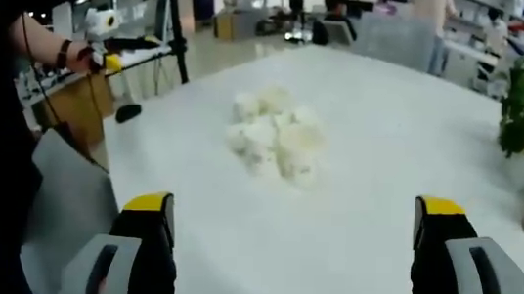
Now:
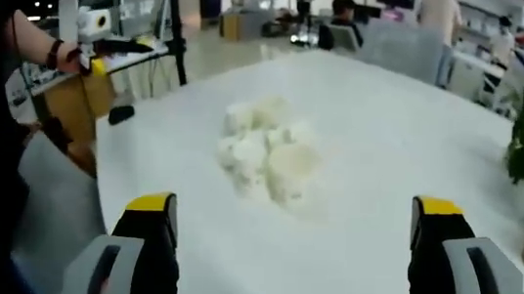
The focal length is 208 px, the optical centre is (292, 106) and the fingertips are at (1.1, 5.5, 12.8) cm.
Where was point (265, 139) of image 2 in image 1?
[273, 122]
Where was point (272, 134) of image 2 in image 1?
[278, 118]
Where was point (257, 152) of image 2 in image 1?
[267, 133]
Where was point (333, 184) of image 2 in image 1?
[337, 162]
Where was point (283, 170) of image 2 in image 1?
[292, 146]
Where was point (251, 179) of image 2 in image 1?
[263, 157]
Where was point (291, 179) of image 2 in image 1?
[300, 154]
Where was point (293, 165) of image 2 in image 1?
[301, 141]
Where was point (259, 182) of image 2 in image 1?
[270, 159]
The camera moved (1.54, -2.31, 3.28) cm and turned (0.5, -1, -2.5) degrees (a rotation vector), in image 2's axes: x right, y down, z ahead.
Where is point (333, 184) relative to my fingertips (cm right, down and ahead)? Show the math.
Same point in image 1: (337, 162)
Lens distortion: too large to triangulate
Depth by eye ≈ 34.4 cm
Right of the camera ≈ 7.3 cm
Down from the camera ≈ 13.7 cm
Offset = (right, down, depth) - fingertips = (7.3, 13.7, 34.4) - (1.1, 5.5, 12.8) = (6.2, 8.2, 21.6) cm
Between the fingers? no
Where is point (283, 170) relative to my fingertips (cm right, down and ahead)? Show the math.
Same point in image 1: (292, 146)
Lens distortion: small
Corrected for the turn = (292, 146) rotated by (-0.5, 1, 2.5) degrees = (294, 148)
Parallax in y = 148 - 170 = -22 px
Pixels from centre = 148 - 106 = 42 px
Depth = (focal length × move down - pixels from centre × move ahead) / parallax = (208 × (-2.31) - 42 × 3.28) / (-22) = (-480.48 - 137.76) / (-22) = -618.24 / (-22) = 28.1 cm
Right of the camera ≈ -1.2 cm
Down from the camera ≈ 8.9 cm
Offset = (right, down, depth) - fingertips = (-1.2, 8.9, 28.1) - (1.1, 5.5, 12.8) = (-2.3, 3.4, 15.3) cm
Between the fingers? no
